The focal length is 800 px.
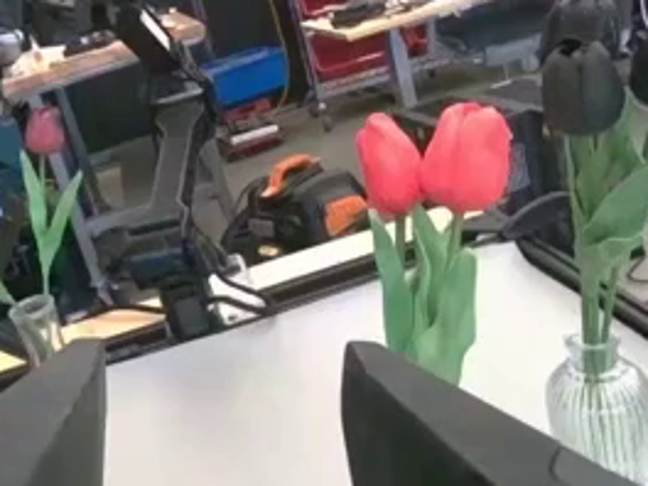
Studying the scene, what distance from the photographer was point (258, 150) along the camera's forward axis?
435.6 centimetres

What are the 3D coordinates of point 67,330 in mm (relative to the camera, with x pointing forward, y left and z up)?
(979, 328, -113)

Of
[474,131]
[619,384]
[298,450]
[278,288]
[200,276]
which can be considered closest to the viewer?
[474,131]

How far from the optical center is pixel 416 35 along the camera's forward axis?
12.366 feet

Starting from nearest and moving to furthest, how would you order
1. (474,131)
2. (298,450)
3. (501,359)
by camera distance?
(474,131)
(298,450)
(501,359)

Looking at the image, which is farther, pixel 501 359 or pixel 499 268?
pixel 499 268

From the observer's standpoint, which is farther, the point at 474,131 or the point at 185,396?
the point at 185,396

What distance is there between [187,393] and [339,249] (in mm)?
320

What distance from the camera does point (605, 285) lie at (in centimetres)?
47.4

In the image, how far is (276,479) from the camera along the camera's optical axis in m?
0.64

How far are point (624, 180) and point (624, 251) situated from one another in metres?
0.05

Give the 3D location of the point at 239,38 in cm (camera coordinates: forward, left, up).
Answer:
(452.4, 49.5, 117.0)

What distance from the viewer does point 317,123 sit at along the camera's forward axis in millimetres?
4553

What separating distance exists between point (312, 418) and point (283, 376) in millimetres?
80

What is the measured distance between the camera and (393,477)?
9.1 cm

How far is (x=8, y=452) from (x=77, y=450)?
1.3 cm

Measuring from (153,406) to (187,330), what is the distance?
4.51 inches

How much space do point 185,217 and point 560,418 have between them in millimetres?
441

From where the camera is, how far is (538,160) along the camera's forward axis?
8.175 ft

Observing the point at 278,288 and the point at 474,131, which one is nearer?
the point at 474,131

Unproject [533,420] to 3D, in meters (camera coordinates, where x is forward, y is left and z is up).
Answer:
(0.653, -0.153, -0.135)

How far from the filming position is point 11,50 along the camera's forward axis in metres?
3.17

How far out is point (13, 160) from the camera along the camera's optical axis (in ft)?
8.86
